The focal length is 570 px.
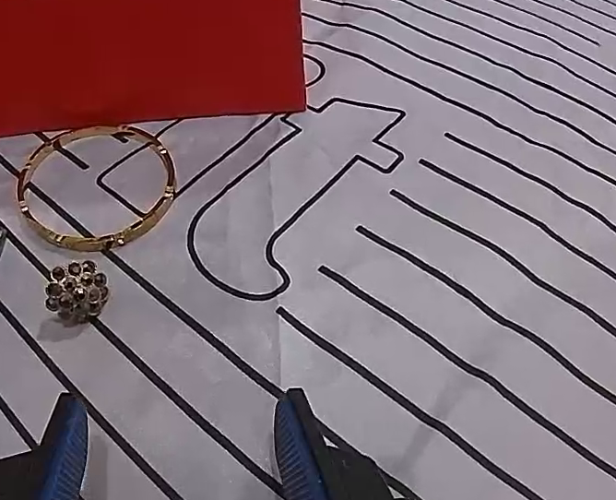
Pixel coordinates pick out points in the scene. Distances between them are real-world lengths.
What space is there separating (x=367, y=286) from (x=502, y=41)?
148mm

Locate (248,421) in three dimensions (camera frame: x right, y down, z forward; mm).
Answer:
(-14, 43, 140)

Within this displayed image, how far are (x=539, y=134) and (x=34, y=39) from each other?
186 mm

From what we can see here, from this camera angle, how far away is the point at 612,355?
148 mm

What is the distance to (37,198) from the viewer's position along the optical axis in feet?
0.613

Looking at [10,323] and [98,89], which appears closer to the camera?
[10,323]

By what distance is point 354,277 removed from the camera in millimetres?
166

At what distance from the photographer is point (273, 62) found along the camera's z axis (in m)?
0.192

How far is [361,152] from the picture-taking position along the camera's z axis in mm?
197

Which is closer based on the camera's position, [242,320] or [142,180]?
[242,320]

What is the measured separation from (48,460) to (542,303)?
5.38 inches

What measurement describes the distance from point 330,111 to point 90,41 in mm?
90

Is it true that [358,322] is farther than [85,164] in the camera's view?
No

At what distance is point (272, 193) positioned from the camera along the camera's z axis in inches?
7.34

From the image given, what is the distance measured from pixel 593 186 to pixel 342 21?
0.134 metres

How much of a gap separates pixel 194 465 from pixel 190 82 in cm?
13.1

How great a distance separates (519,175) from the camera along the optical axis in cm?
18.9

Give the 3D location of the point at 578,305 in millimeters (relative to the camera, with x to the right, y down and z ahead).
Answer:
(82, 16, 158)

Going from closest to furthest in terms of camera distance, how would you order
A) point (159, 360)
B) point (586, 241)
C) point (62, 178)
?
point (159, 360) → point (586, 241) → point (62, 178)

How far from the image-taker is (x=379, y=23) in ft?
0.812

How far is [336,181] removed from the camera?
18.9 centimetres

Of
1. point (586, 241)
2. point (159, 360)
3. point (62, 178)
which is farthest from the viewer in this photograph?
point (62, 178)

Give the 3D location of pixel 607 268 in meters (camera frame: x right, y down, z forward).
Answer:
(0.097, 0.005, 0.165)
